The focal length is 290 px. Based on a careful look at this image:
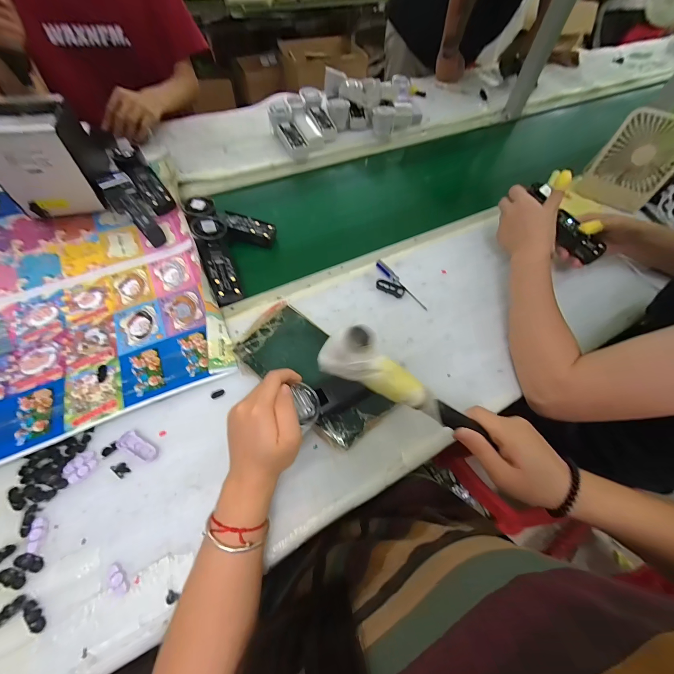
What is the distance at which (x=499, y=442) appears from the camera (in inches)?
10.81

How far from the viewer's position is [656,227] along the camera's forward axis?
1.586 ft

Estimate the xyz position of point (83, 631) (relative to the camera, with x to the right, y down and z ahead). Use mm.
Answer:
(-233, 270, 266)

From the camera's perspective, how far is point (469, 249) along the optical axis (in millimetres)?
543

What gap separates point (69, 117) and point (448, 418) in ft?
2.599

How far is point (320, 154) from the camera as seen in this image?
27.83 inches

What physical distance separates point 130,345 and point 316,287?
0.292m

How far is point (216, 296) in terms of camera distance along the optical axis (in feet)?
1.517

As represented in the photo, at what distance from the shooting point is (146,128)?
0.685 meters

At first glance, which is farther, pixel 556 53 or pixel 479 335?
pixel 556 53

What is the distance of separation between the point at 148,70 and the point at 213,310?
0.904 meters

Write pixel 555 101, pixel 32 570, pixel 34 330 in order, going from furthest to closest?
pixel 555 101, pixel 34 330, pixel 32 570

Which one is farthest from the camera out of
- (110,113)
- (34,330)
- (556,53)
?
(556,53)

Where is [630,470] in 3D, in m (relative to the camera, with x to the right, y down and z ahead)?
(0.550, 0.249, 0.543)

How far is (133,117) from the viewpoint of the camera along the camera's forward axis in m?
0.655

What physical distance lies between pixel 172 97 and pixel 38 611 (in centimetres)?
103.3

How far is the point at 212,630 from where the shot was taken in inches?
9.27

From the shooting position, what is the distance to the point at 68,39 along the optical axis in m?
0.734

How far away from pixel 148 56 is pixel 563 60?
1577 mm

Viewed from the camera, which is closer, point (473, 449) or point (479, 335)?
point (473, 449)

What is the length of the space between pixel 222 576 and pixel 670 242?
0.780 m

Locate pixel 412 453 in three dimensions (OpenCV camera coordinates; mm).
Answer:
(97, 149, 370)

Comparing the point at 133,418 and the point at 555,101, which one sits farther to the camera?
the point at 555,101
